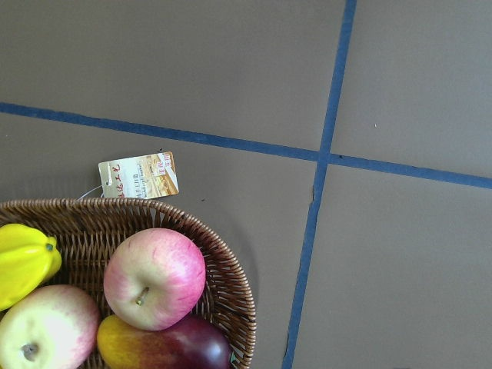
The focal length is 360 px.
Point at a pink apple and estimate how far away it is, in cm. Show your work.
Location: (154, 274)
Opposite edges: (125, 321), (183, 235)
Span in the image = sqrt((183 - 125)**2 + (321 - 235)**2) = 104 px
Actual span ~ 8.0 cm
Distance = focal length * actual span / span in the image = 360 * 8.0 / 104 = 27.7 cm
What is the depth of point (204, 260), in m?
0.31
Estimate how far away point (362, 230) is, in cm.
34.8
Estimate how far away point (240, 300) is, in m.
0.32
